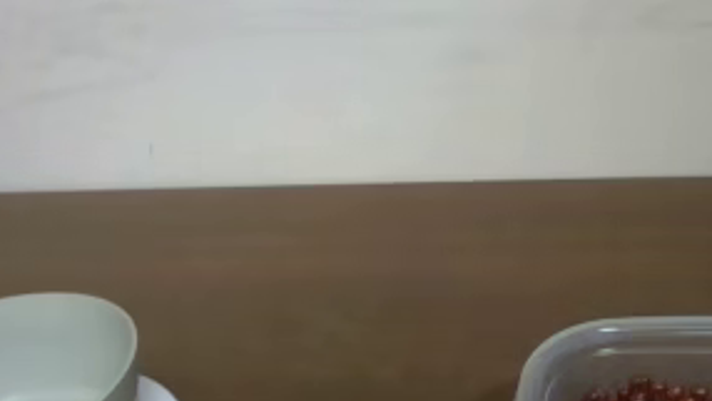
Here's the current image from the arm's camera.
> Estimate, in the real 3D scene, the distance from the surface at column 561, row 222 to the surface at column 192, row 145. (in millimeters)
306 mm
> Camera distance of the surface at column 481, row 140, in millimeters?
617 mm
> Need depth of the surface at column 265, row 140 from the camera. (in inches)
26.1 in
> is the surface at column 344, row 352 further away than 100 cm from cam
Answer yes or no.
no
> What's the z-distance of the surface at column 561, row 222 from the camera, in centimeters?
54.8 cm
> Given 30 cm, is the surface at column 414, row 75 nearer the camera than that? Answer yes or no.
no
